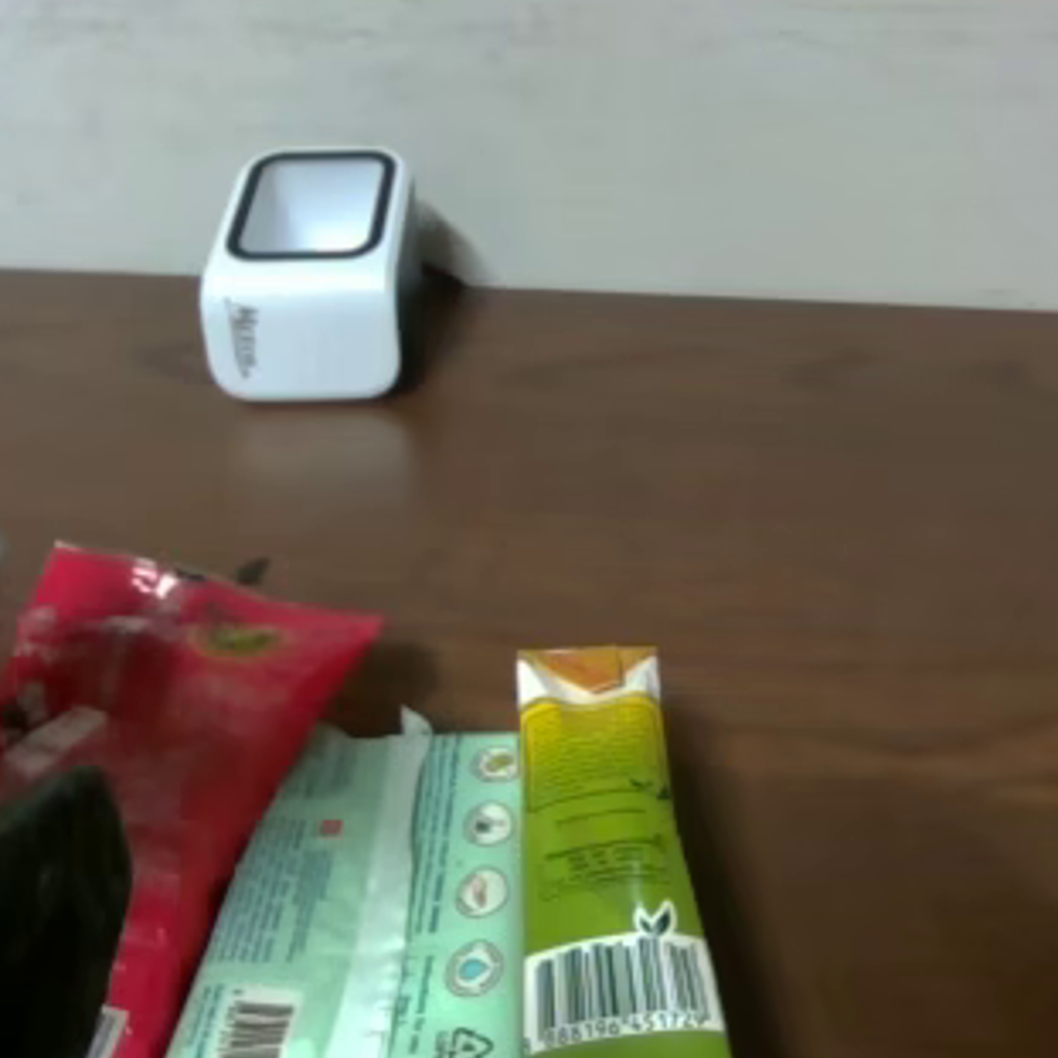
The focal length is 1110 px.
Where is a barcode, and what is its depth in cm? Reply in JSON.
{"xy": [614, 984], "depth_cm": 20.1}
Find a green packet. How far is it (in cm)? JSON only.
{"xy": [304, 964], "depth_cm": 24.4}
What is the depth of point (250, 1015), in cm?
23.4
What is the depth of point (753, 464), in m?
0.46
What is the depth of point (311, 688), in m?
0.30
